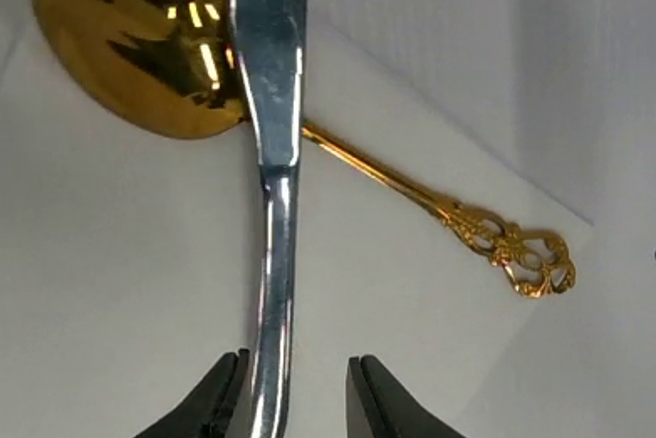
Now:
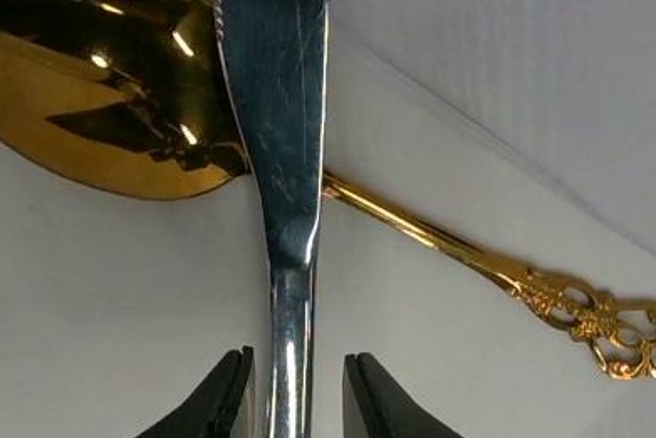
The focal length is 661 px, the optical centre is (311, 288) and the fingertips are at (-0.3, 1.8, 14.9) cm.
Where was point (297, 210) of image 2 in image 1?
[284, 147]
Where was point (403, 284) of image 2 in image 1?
[362, 219]
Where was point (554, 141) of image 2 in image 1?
[466, 102]
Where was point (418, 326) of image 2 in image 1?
[374, 255]
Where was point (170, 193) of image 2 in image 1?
[187, 133]
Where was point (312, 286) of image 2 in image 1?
[294, 214]
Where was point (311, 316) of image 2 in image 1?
[292, 244]
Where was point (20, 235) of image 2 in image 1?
[63, 172]
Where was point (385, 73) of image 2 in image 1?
[345, 45]
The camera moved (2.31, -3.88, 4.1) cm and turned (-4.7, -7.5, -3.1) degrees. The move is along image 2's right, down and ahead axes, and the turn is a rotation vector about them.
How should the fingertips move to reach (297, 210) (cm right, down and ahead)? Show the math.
Same point in image 1: (284, 147)
Lens distortion: small
With the camera's turn undone = (284, 147) rotated by (4.7, 7.5, 3.1) degrees = (380, 90)
Parallax in y = 90 − 210 = -120 px
Pixels from centre = 90 − 288 = -198 px
Depth = (focal length × move down − pixels from centre × move ahead) ÷ parallax = (661 × (-3.88) − (-198) × 4.1) ÷ (-120) = (-2564.68 − (-811.8)) ÷ (-120) = -1752.88 ÷ (-120) = 14.6 cm
Right of the camera = (x − centre x) × depth ÷ focal length = (297 − 311) × 14.6 ÷ 661 = -0.3 cm
Down from the camera = (y − centre y) × depth ÷ focal length = (210 − 288) × 14.6 ÷ 661 = -1.7 cm
Offset = (right, down, depth) − fingertips = (-0.3, -1.7, 14.6) − (-0.3, 1.8, 14.9) = (0.0, -3.5, -0.3) cm
Would closing now pinch that exact spot? no
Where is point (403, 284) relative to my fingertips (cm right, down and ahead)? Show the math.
Same point in image 1: (362, 219)
Lens distortion: small
With the camera's turn undone = (362, 219) rotated by (4.7, 7.5, 3.1) degrees = (457, 167)
Parallax in y = 167 − 284 = -117 px
Pixels from centre = 167 − 288 = -121 px
Depth = (focal length × move down − pixels from centre × move ahead) ÷ parallax = (661 × (-3.88) − (-121) × 4.1) ÷ (-117) = (-2564.68 − (-496.1)) ÷ (-117) = -2068.58 ÷ (-117) = 17.7 cm
Right of the camera = (x − centre x) × depth ÷ focal length = (403 − 311) × 17.7 ÷ 661 = 2.5 cm
Down from the camera = (y − centre y) × depth ÷ focal length = (284 − 288) × 17.7 ÷ 661 = -0.1 cm
Offset = (right, down, depth) − fingertips = (2.5, -0.1, 17.7) − (-0.3, 1.8, 14.9) = (2.8, -1.9, 2.8) cm
Would closing now pinch that exact spot? no
